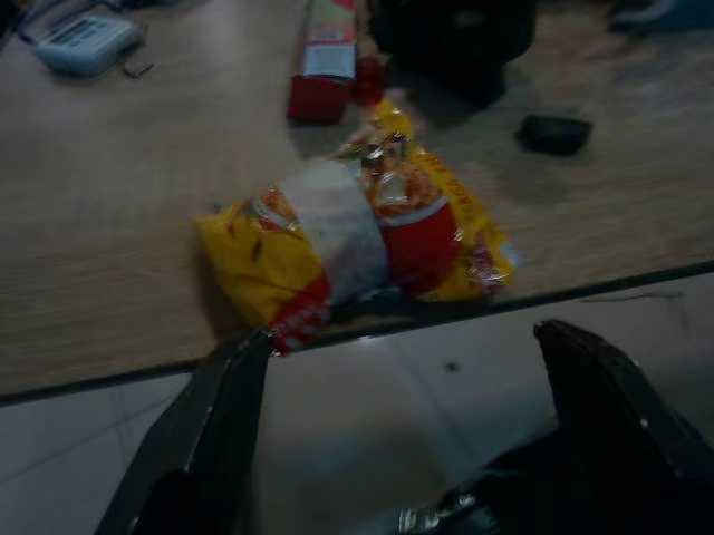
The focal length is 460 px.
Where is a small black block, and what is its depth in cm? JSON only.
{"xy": [555, 133], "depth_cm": 28.9}
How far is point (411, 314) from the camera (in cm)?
21.3
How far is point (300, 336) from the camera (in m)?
0.203
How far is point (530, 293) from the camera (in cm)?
21.2
